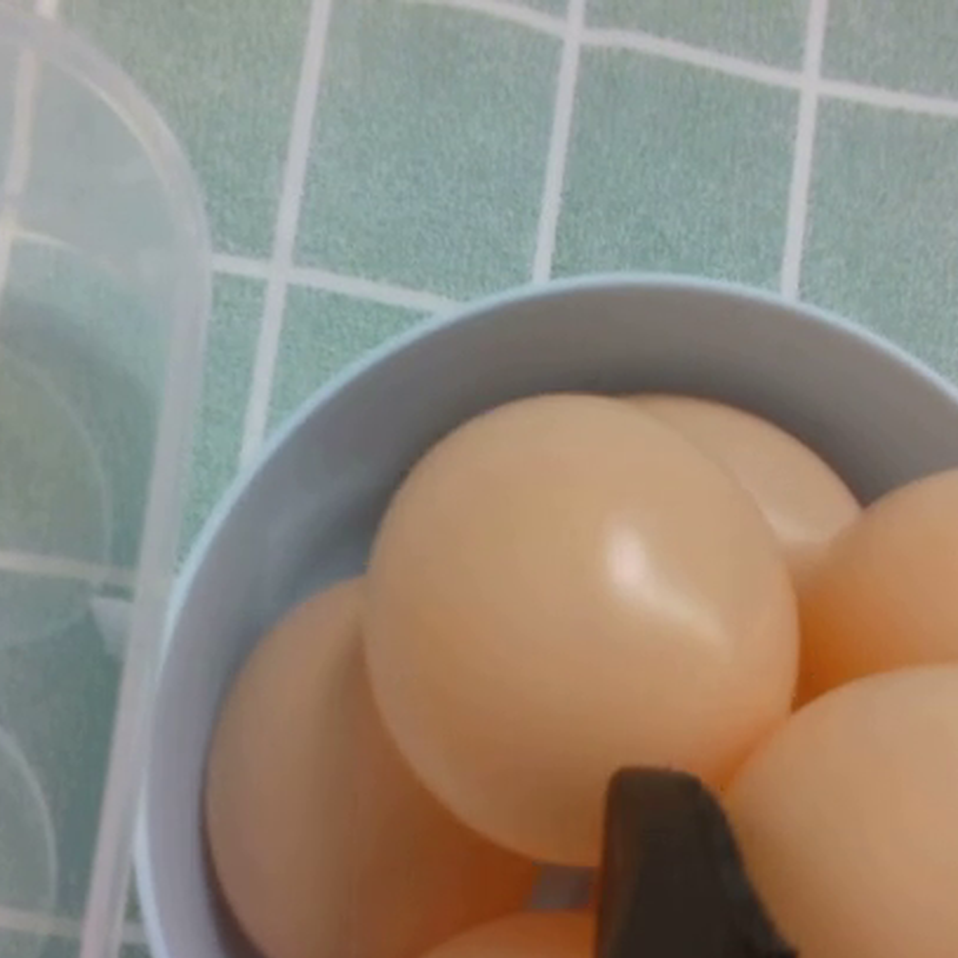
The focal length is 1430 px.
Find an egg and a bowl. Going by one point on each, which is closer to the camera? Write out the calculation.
Egg: at (349, 872), depth ≈ 15.7 cm
Bowl: at (290, 530), depth ≈ 17.9 cm
Compare the depths: 15.7 < 17.9
Closer: egg
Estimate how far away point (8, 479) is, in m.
0.202
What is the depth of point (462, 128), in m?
0.218
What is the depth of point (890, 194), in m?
0.226
